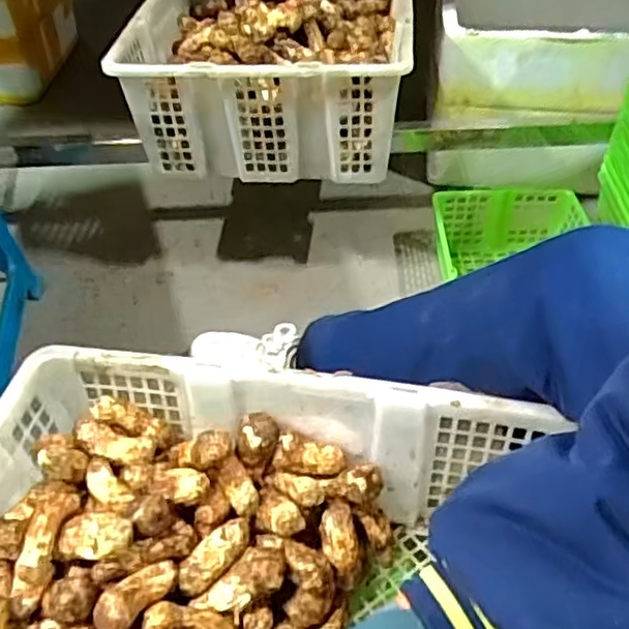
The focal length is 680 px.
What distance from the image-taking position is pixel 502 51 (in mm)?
987

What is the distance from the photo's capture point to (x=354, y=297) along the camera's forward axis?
102.2 cm

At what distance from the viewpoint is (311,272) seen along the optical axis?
40.29 inches

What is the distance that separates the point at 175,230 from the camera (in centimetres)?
107.5

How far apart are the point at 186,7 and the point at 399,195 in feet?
1.465

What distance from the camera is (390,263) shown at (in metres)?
1.029

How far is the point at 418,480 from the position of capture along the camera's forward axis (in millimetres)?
610

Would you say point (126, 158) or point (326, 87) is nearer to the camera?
point (326, 87)

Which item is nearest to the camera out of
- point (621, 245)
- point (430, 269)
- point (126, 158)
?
point (621, 245)

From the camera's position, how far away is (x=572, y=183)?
115.9 cm

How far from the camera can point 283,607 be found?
0.564 metres

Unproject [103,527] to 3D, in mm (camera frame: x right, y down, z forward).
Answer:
(-153, 154, 514)

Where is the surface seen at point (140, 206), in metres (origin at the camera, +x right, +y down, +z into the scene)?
(-0.271, -0.169, 1.059)

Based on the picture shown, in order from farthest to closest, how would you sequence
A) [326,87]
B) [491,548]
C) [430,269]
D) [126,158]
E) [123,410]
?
[430,269] > [126,158] > [326,87] > [123,410] > [491,548]

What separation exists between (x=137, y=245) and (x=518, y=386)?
2.377 ft

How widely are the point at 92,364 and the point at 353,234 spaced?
1.968 feet

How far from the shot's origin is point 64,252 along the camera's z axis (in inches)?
40.40

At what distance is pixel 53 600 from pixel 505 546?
325mm

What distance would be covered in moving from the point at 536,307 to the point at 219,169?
18.81 inches

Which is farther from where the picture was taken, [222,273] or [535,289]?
[222,273]

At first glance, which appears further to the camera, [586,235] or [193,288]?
[193,288]

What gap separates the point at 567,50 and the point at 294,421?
72.3 cm

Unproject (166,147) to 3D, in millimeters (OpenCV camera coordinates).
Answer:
(-176, -199, 801)
